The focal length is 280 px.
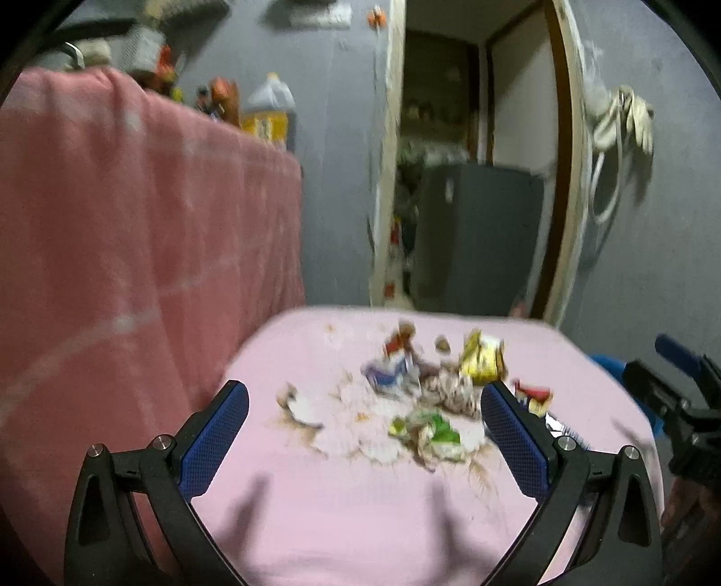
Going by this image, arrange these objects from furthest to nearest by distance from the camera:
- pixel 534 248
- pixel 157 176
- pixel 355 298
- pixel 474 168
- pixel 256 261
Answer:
pixel 534 248 > pixel 474 168 > pixel 355 298 > pixel 256 261 > pixel 157 176

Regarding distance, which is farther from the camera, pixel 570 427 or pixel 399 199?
pixel 399 199

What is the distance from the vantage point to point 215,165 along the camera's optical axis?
0.630ft

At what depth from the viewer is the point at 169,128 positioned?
11.5cm

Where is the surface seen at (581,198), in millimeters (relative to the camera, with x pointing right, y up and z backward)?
(788, 377, -703)

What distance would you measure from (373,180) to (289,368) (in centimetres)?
58.8

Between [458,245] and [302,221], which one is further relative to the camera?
[458,245]

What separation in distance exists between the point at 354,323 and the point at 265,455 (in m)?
0.207

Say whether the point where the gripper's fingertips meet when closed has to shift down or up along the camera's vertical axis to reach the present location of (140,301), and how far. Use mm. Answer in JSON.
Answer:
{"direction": "up", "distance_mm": 36}

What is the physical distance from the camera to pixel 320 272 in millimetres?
768

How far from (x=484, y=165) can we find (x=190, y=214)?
1.177 metres

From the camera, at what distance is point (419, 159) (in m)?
1.711

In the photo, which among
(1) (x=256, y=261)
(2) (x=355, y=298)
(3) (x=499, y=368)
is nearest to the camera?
(3) (x=499, y=368)

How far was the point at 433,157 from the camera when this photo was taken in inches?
70.39

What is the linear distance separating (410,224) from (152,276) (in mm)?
1679

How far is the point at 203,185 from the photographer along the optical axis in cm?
17.9

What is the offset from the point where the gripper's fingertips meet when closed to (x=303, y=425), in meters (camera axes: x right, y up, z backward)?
(-0.043, -0.056, -0.059)

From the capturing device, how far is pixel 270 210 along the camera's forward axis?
385mm

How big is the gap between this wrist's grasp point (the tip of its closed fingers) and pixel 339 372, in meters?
0.130

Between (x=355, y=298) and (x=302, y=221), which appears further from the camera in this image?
(x=355, y=298)

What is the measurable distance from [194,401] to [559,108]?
1353 millimetres

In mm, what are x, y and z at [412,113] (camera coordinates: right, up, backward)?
(369, 1394, -1659)

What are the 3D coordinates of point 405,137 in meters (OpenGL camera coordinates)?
(0.313, 1.210, -1.734)

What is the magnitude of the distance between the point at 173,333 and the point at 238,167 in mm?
181

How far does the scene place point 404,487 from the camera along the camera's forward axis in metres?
0.144

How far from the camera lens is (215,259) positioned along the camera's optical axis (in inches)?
8.96

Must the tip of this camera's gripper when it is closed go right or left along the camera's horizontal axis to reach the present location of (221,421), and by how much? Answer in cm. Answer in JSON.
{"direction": "left", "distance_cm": 5.0}
